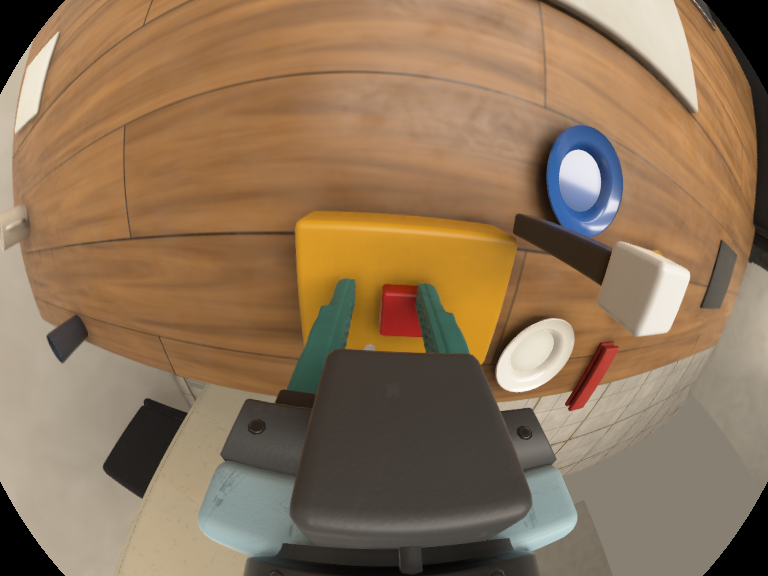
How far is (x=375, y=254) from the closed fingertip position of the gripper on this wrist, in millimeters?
26

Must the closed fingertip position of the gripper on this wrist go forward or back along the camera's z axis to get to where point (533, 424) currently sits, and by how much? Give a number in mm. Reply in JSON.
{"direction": "back", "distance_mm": 113}

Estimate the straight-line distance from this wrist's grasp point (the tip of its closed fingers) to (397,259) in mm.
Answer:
24

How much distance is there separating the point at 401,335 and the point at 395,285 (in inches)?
1.42

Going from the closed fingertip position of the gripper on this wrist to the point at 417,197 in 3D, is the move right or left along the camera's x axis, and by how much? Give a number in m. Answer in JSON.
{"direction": "right", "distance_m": 0.026}

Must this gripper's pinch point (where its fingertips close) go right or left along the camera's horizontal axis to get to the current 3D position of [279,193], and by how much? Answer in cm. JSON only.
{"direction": "left", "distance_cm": 9.0}

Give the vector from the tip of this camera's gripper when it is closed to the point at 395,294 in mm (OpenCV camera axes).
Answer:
(6, 1, 0)

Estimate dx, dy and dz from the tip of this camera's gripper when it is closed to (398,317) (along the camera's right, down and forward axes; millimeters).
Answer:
(9, 17, 7)

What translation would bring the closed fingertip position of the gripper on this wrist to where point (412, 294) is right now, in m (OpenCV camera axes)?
(0.017, 0.001, 0.001)

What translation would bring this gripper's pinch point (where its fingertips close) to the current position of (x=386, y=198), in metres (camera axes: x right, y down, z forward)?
(0.001, -0.076, 0.034)

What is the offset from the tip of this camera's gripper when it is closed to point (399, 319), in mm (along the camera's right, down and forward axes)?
(9, 19, 8)

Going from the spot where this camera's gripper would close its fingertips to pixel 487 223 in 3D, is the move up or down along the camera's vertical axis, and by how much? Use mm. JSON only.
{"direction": "up", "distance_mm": 60}

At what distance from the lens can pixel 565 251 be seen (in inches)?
4.21

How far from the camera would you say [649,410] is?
6.212ft

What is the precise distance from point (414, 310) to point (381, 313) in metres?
0.02

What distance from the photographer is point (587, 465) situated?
2314 mm

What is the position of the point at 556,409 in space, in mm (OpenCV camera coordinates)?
(1299, 915, 1500)

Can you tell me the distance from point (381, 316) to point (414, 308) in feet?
0.08

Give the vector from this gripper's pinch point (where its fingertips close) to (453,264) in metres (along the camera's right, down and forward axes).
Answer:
(0.047, -0.019, 0.006)

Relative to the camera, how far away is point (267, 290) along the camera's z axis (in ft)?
0.77
